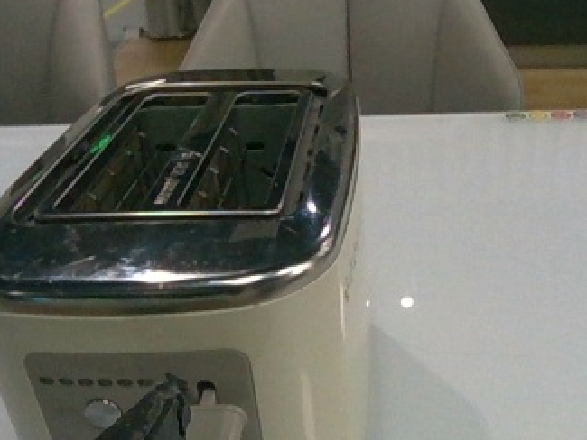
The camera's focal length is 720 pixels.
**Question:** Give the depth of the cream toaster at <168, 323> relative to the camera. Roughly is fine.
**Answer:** 10 inches

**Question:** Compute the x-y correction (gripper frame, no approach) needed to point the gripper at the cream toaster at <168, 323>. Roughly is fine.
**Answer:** 3 inches left and 3 inches down

